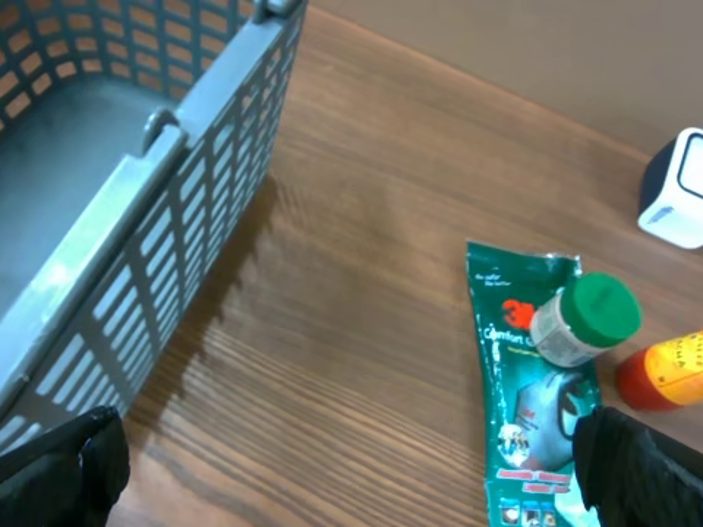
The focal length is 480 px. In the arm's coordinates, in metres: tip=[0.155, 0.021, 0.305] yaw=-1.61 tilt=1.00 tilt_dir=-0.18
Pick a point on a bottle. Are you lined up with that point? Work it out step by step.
Bottle: pixel (686, 368)
Going straight down, the gripper lands at: (265, 510)
Error right in the picture ≈ 0.346 m
Error up in the picture ≈ 0.113 m
Picture right, in the arm's axes = (cos(yaw), sin(yaw)) = (cos(-1.61), sin(-1.61)) = (-0.039, -0.999)
Picture up, in the arm's axes = (-sin(yaw), cos(yaw)) = (0.999, -0.039)
Move = error right × picture right + error up × picture up = 0.346 × (-0.039, -0.999) + 0.113 × (0.999, -0.039) = (0.099, -0.350) m
Goal = tip + move = (0.155, 0.021) + (0.099, -0.350) = (0.254, -0.329) m
Distance to move = √(0.099² + (-0.350)²) = 0.364 m
Lined up (within 0.02 m)? 0.364 ≥ 0.02, so no
